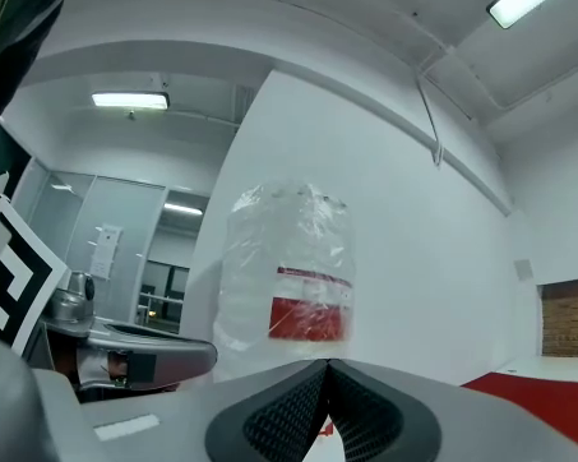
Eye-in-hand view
Looking through the camera, the spot at pixel <204, 146> is about 2648 millimeters away.
The estimated depth of the bottle at <291, 269> from the camera is 257 millimeters.
In the comparison between the spot at pixel <471, 208> and the spot at pixel <328, 250>, the closer to the camera is the spot at pixel <328, 250>.
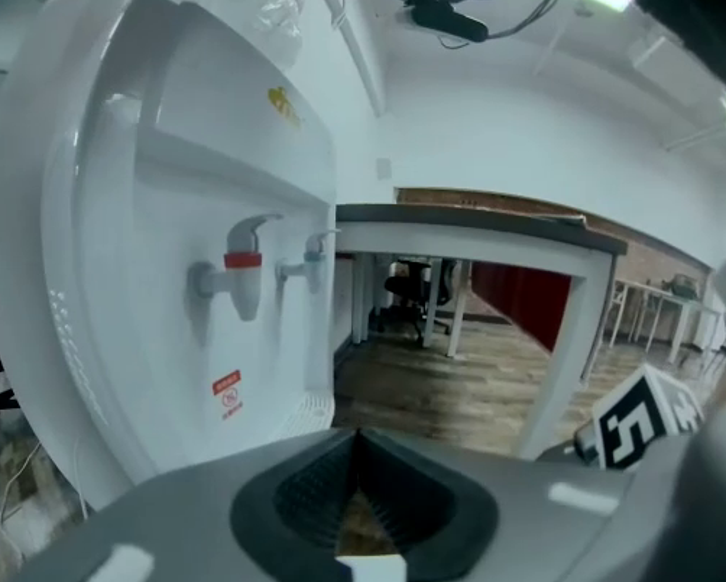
Looking through the camera, the white-legged table at <492, 225> is about 305 millimeters away.
The estimated depth of the spot at pixel <376, 371> from the camera is 1179 millimeters.
In the comparison between the spot at pixel <185, 326> and the spot at pixel <402, 430>, the closer to the camera is the spot at pixel <185, 326>.
